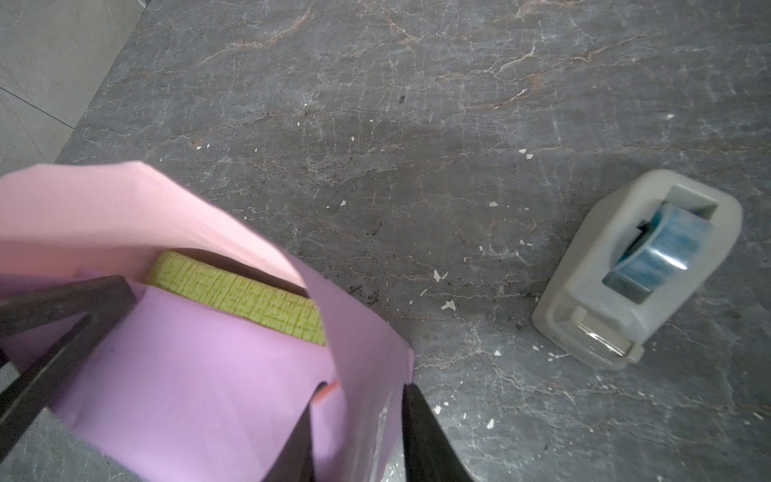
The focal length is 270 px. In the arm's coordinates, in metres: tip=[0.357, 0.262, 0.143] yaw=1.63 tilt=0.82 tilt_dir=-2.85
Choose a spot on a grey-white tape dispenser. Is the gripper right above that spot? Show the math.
Grey-white tape dispenser: pixel (639, 271)
Where the gripper would land: (405, 364)
Gap right in the image ≈ 0.142 m
Gap up in the image ≈ 0.051 m
Image right, in the arm's axes = (cos(yaw), sin(yaw)) = (cos(1.63), sin(1.63)) = (-0.059, 0.998)
Image up, in the arm's axes = (-sin(yaw), cos(yaw)) = (-0.998, -0.059)
Move = gap right * image right + gap up * image up = 0.142 * (-0.059, 0.998) + 0.051 * (-0.998, -0.059) = (-0.059, 0.139) m
Goal = tip + move = (0.357, 0.262) + (-0.059, 0.139) = (0.298, 0.401) m
Distance to move = sqrt((-0.059)^2 + 0.139^2) = 0.151 m
Lined up (within 0.02 m)? 0.151 >= 0.02, so no
